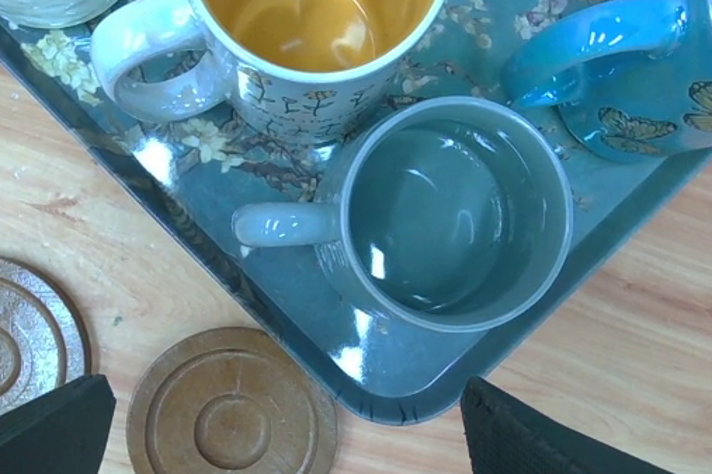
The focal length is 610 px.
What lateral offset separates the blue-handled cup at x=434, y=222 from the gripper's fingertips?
right by 7.3 cm
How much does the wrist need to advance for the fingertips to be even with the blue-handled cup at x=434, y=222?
15.5 cm
